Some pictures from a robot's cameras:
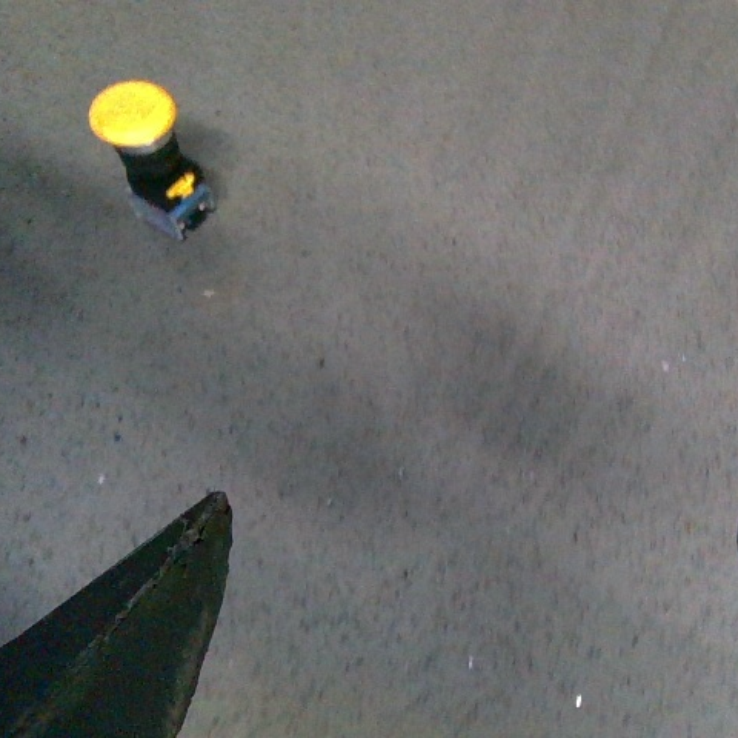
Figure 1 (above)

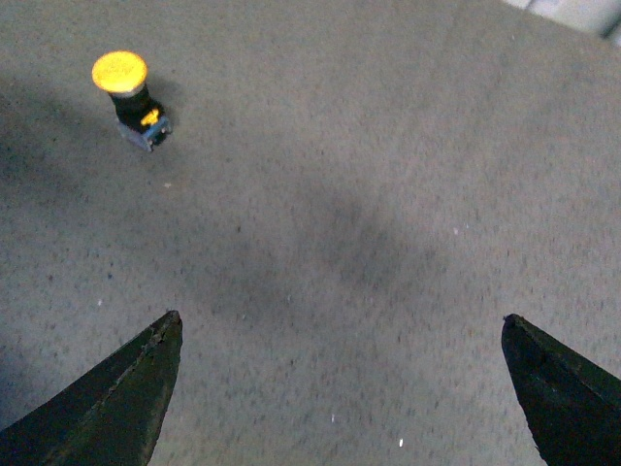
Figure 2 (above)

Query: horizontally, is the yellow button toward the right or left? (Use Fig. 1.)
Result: Left.
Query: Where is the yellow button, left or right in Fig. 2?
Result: Left.
